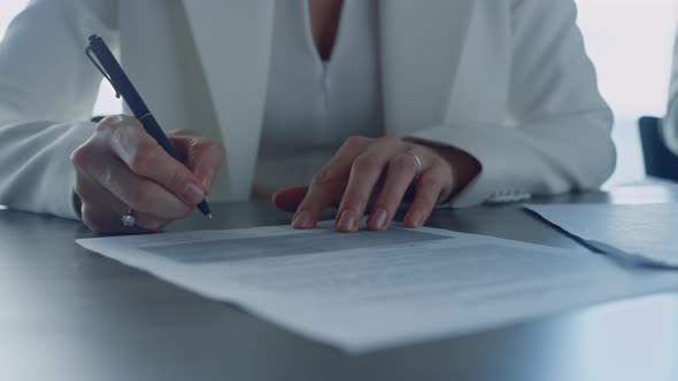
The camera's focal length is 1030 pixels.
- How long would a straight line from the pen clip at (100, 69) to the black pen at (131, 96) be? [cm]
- 2.6 cm
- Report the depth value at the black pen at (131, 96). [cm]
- 63.6 cm
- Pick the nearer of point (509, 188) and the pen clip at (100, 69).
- the pen clip at (100, 69)
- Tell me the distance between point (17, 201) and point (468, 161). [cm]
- 35.4 cm
